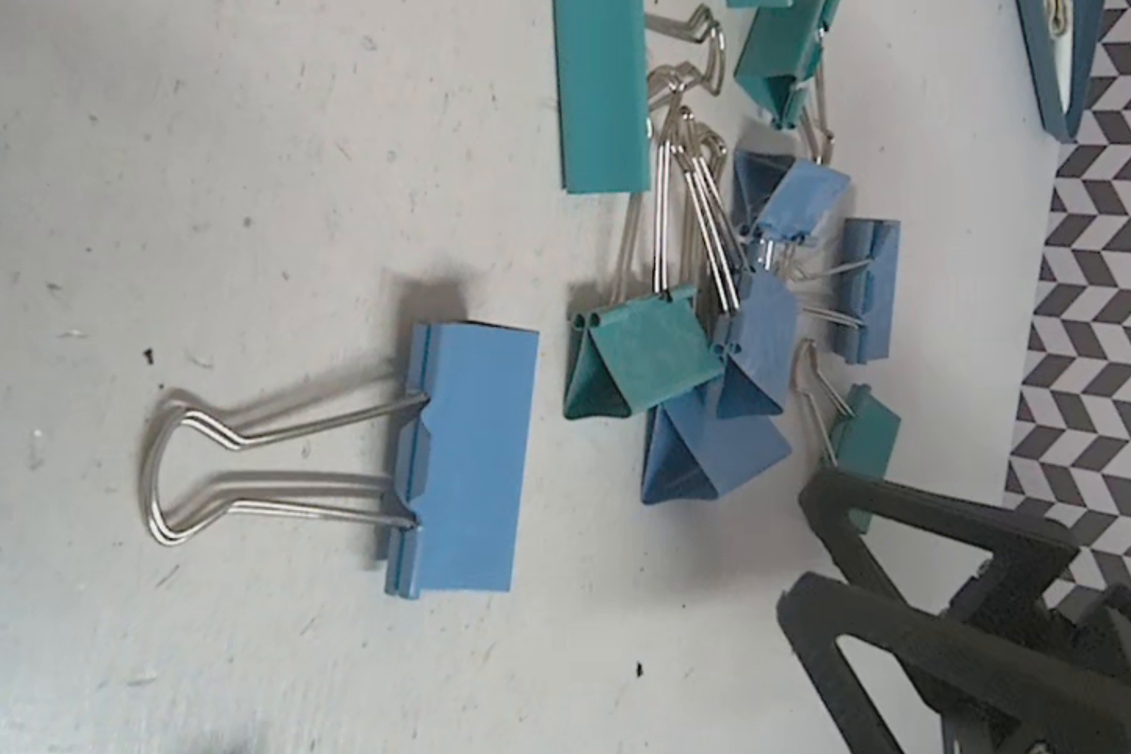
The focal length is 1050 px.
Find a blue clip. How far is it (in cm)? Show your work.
Pixel: (457, 459)
Edge pixels: (444, 590), (477, 325)
Size in pixels = sqrt((477 - 444)^2 + (590 - 325)^2) = 267 px
Real size ≈ 5.1 cm
Depth = focal length * real size / size in pixels = 1050 * 5.1 / 267 = 20.1 cm
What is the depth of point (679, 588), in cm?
32.9
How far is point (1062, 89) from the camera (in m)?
0.637
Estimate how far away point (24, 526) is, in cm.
15.2
